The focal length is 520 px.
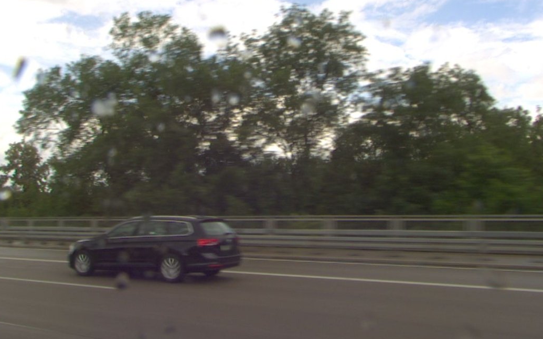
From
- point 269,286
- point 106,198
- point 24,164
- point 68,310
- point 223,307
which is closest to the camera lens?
point 68,310

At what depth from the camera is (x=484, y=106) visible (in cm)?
5801

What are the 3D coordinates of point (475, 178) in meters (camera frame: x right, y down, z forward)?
(10.69, 0.51, 28.27)

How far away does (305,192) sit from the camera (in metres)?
28.4

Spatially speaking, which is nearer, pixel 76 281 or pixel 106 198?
pixel 76 281

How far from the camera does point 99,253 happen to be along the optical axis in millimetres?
12331

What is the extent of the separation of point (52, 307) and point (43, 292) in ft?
5.72

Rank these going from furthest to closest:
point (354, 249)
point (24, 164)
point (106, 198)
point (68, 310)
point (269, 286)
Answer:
1. point (24, 164)
2. point (106, 198)
3. point (354, 249)
4. point (269, 286)
5. point (68, 310)

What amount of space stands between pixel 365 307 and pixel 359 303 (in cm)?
50

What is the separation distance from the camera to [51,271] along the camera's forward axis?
12888mm

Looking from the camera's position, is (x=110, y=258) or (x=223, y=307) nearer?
(x=223, y=307)

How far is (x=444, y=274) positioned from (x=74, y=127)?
30.0 meters

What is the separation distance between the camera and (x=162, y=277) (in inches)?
470

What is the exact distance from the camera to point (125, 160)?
25785 millimetres

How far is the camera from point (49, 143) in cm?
3849

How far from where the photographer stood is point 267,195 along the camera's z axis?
27.3 meters

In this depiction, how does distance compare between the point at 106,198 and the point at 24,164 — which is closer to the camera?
the point at 106,198

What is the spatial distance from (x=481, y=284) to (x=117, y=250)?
808 cm

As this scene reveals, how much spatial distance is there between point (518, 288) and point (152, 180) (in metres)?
19.6

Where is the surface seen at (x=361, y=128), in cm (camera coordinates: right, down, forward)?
(598, -258, 3542)

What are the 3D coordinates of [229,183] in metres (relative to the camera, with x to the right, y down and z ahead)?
(-2.15, 0.71, 26.08)

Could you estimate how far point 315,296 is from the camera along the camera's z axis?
933 centimetres

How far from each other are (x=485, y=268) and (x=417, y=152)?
857 inches
